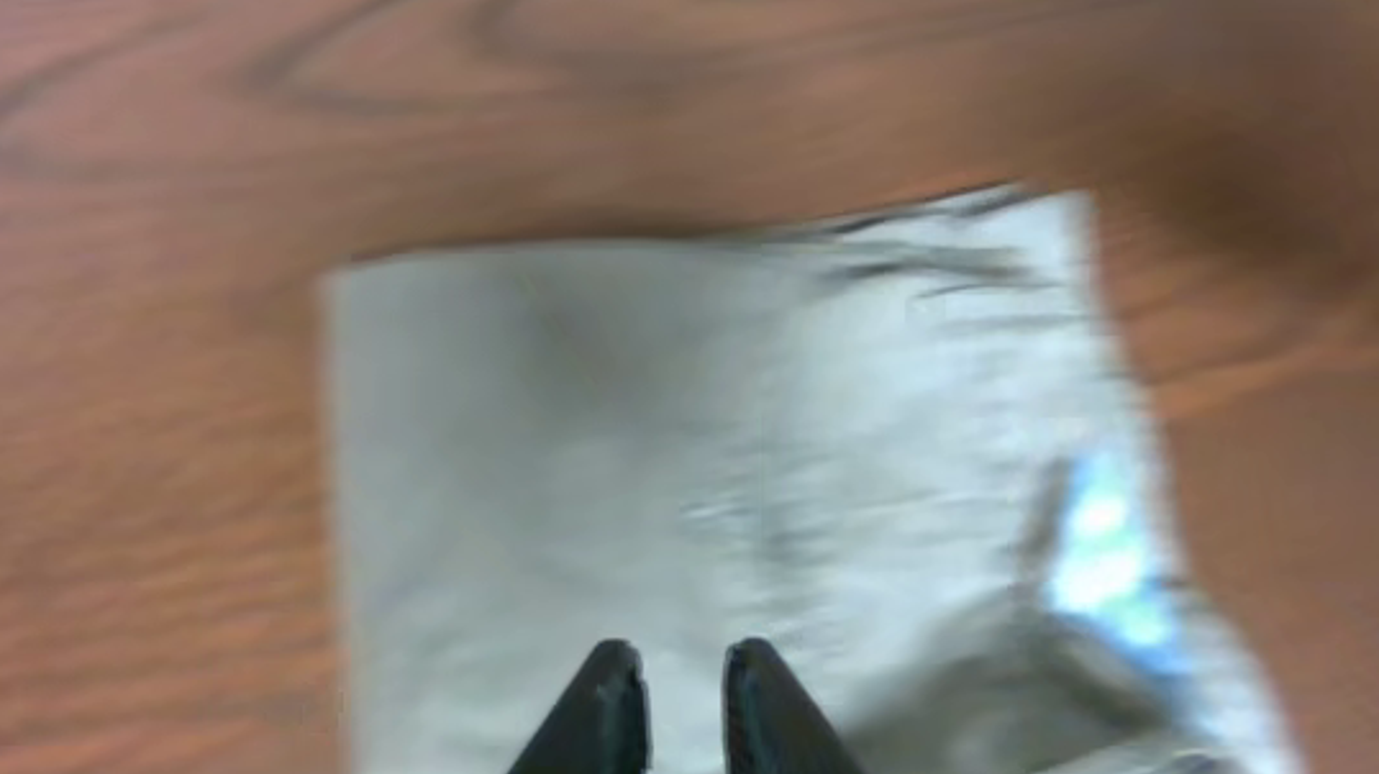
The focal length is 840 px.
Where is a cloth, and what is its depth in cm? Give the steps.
Position in the image: (698, 447)
Endpoints: (344, 563), (1167, 513)
Apparent size = √((1167 - 344)² + (563 - 513)²) = 825 px
Physical size ≈ 30.8 cm
Depth = focal length · physical size / apparent size = 840 · 30.8 / 825 = 31.4 cm
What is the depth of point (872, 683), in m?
0.294
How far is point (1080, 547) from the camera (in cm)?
31.3
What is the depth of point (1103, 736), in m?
0.293
